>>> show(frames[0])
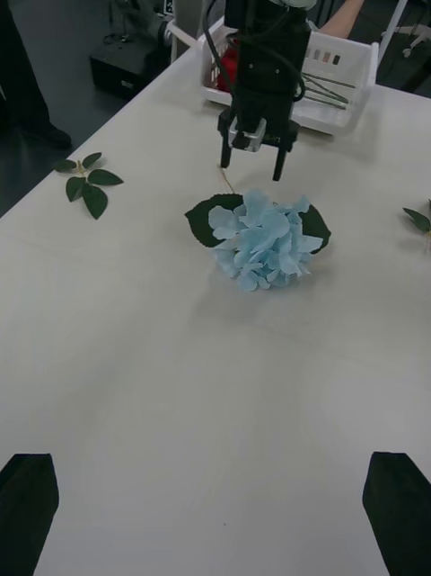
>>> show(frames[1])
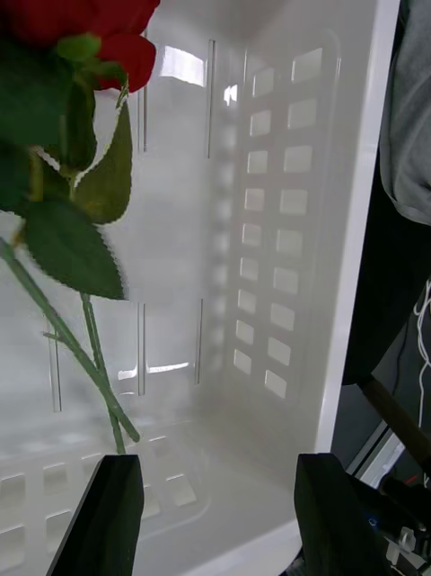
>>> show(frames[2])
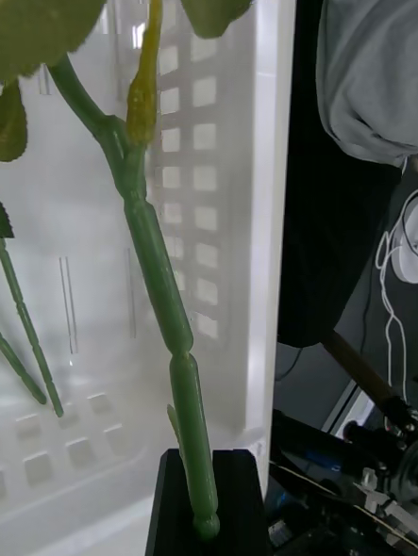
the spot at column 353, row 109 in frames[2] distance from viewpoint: 58.9 centimeters
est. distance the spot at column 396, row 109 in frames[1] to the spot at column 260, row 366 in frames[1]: 51.6 centimeters
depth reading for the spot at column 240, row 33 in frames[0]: 42.6 centimeters
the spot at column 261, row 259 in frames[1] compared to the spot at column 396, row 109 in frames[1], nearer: the spot at column 261, row 259 in frames[1]
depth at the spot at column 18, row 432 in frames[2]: 25.1 centimeters
